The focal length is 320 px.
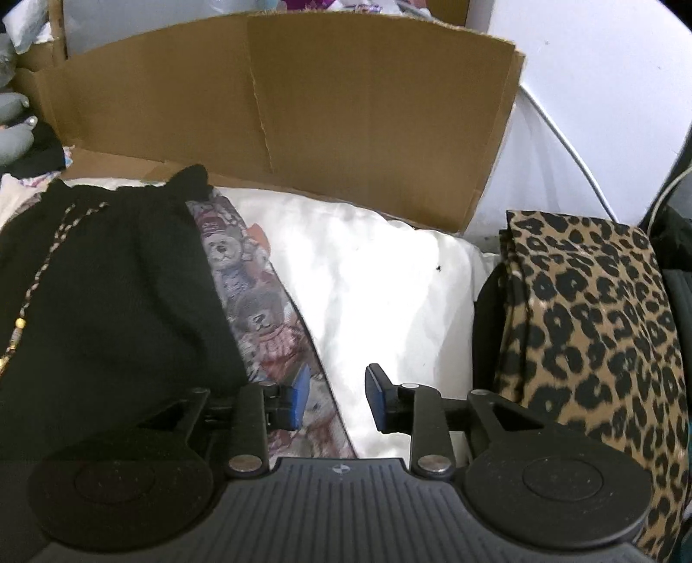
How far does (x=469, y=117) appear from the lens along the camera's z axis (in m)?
0.22

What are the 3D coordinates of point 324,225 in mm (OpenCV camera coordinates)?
(-18, -67, 299)

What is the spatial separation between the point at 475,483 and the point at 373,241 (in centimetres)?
25.0

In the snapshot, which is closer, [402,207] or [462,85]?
[462,85]

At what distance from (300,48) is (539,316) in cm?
28.0

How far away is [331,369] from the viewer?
22.1cm

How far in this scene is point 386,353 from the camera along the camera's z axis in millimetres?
230

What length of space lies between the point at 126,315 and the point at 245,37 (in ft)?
0.91

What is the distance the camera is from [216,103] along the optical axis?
307 mm

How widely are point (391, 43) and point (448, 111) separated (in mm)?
73

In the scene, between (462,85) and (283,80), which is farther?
(283,80)

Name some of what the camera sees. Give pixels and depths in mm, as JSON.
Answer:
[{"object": "tan-and-black leopard-print garment", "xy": [592, 347], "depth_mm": 144}]

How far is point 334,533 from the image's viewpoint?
0.04 m

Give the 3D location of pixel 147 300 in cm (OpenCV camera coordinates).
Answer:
(-16.0, 0.3, 22.6)

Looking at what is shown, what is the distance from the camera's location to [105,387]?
0.601ft

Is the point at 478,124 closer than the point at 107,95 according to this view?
Yes

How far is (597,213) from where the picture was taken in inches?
9.48

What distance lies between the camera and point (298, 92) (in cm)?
25.7
